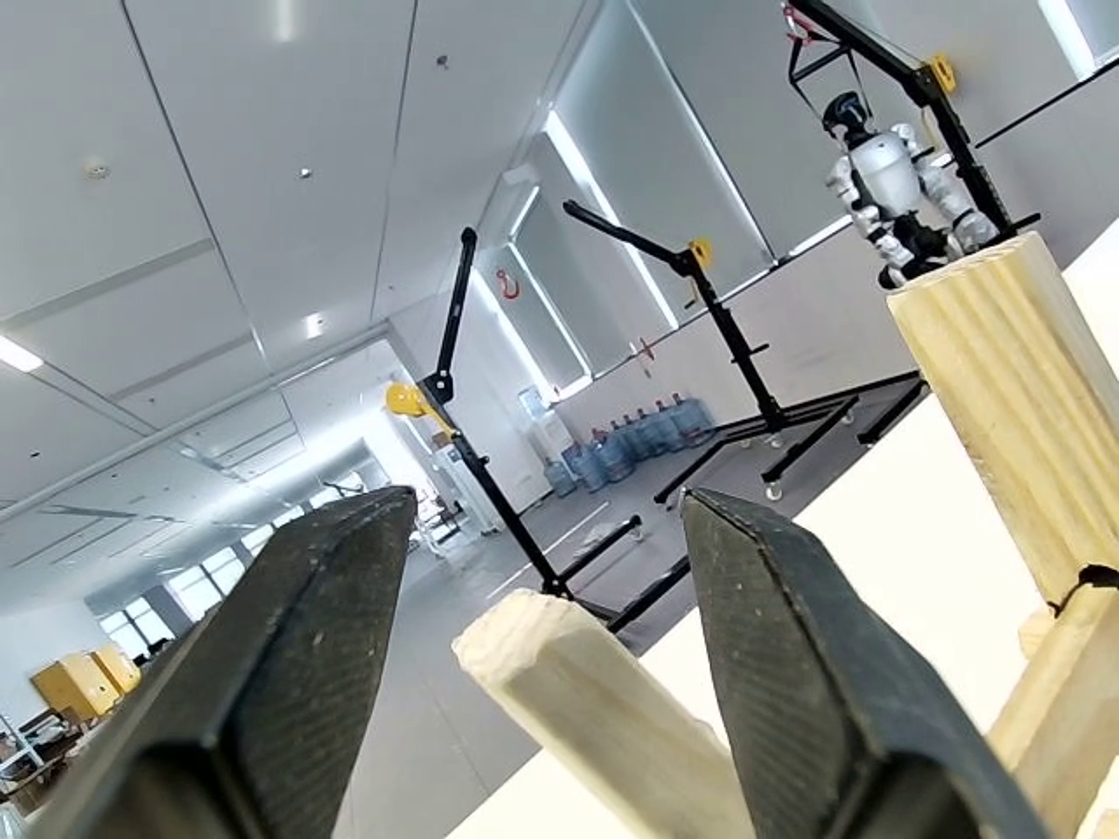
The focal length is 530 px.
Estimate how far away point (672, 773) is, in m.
0.097
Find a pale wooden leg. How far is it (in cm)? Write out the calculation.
Position in the image: (542, 656)
Edge pixels: (572, 772), (658, 682)
Size in the image = √((658 − 572)² + (772 − 682)²) = 124 px
Physical size ≈ 2.2 cm
Distance from the camera = focal length × physical size / size in the image = 530 × 2.2 / 124 = 9.4 cm
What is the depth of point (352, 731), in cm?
7.3
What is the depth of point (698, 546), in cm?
9.4
